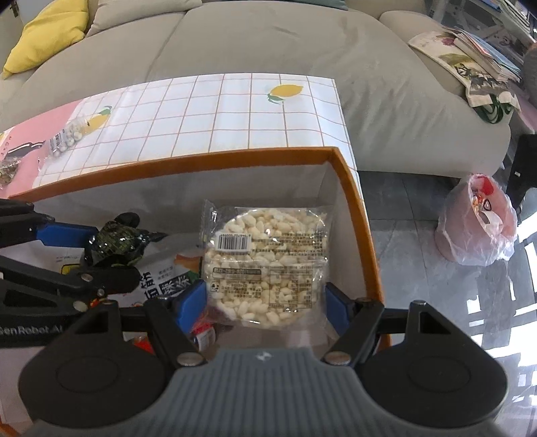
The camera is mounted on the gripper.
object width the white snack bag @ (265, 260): 69 mm
